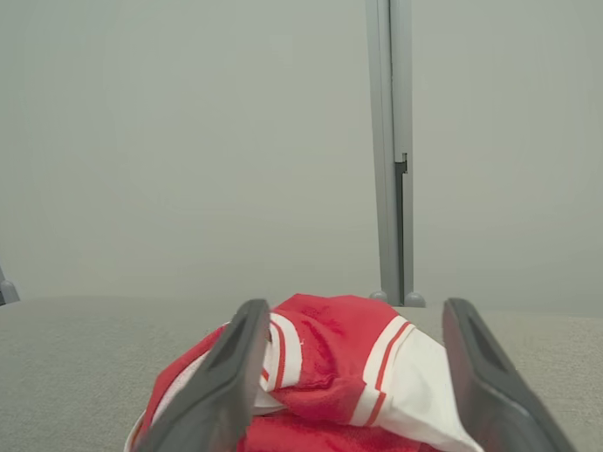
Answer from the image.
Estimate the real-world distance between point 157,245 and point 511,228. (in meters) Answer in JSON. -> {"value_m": 0.721}
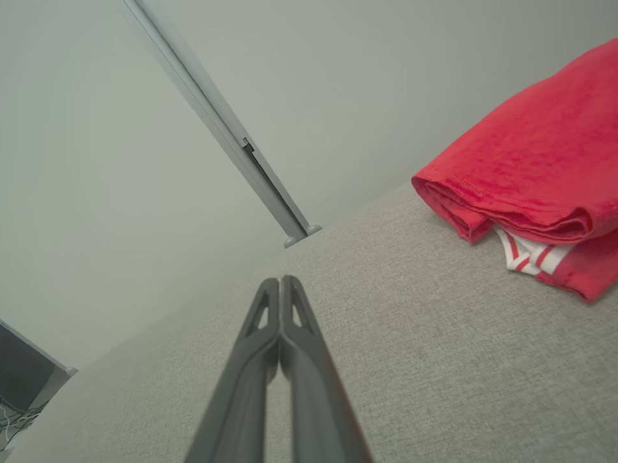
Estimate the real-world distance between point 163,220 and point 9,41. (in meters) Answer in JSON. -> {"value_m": 0.481}
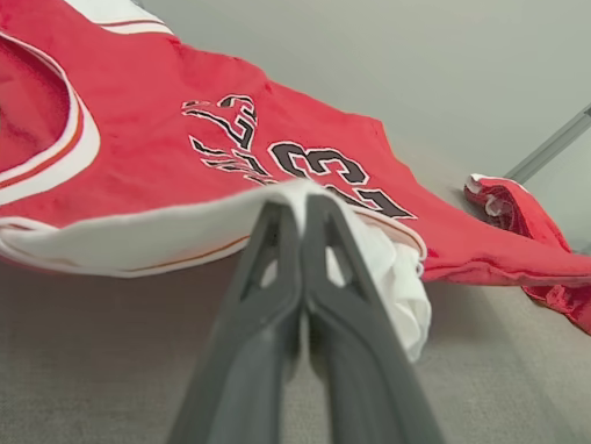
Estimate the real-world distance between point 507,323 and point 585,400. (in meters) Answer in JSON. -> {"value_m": 0.097}
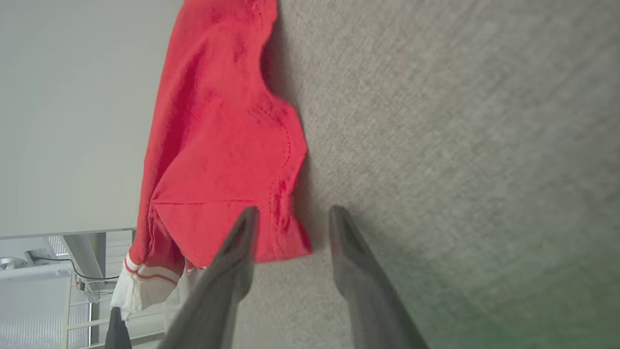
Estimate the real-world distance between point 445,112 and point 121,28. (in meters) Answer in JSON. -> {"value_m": 0.760}
